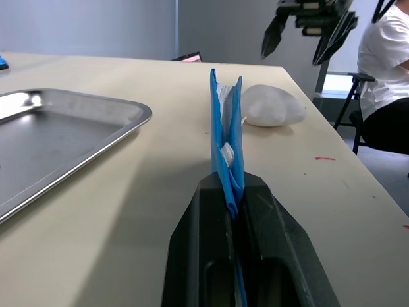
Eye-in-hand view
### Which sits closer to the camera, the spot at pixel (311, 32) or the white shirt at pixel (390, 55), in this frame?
spot at pixel (311, 32)

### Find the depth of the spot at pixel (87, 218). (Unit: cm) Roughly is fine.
18

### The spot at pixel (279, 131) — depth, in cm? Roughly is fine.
32

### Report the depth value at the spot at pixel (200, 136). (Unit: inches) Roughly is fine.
12

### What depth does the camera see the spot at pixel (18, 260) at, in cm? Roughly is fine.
15

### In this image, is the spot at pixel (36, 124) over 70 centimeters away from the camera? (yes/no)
no

